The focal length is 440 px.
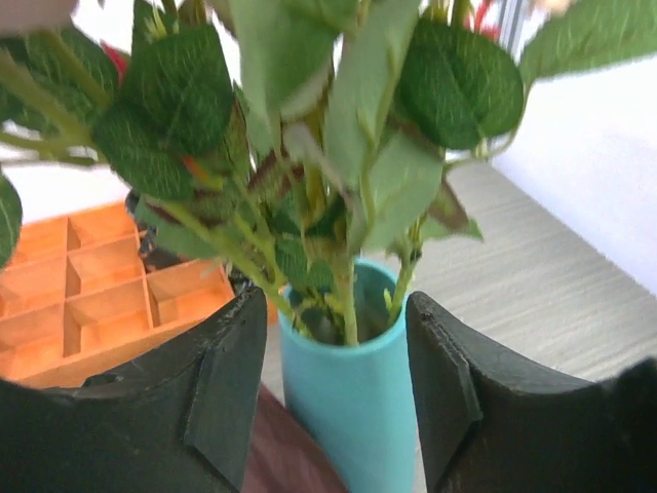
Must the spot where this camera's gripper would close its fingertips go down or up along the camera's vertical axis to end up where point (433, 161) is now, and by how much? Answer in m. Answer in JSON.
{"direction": "up", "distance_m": 0.042}

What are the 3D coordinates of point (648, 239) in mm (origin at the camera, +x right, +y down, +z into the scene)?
(386, -8, 519)

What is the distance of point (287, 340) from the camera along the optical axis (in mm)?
224

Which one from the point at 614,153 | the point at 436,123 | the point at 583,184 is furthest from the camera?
the point at 583,184

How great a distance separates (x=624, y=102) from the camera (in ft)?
1.67

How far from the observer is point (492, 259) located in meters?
0.57

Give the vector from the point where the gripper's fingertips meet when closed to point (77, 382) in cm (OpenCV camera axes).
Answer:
(-24.7, 11.4, 28.6)

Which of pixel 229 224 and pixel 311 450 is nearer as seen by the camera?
pixel 229 224

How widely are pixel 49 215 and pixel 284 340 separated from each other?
0.52m

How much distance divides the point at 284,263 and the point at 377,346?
0.07 metres

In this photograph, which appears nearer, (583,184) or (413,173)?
(413,173)

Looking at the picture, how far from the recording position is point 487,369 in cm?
8.0

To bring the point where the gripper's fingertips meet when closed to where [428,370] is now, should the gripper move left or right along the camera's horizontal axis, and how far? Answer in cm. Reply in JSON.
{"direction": "right", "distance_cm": 2.3}

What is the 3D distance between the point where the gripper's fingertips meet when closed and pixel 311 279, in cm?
3.0

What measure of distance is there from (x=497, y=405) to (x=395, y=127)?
7.1 cm

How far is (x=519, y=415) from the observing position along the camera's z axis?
54mm

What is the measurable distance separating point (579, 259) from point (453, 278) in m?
0.17

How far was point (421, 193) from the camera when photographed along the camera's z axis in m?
0.12

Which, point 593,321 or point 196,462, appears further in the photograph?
point 593,321

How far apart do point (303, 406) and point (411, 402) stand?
0.07 metres

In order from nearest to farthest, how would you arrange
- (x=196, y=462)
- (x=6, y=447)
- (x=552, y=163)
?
(x=6, y=447) → (x=196, y=462) → (x=552, y=163)

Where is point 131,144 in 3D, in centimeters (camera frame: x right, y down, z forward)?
(-4.9, -2.5, 11.1)

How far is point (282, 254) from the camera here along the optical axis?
6.70 inches

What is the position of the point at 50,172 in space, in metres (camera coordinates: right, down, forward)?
(-0.353, -0.095, 0.571)

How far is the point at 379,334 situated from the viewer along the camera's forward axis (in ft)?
0.73

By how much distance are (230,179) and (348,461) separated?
201mm

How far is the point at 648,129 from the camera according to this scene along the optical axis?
49.2 centimetres
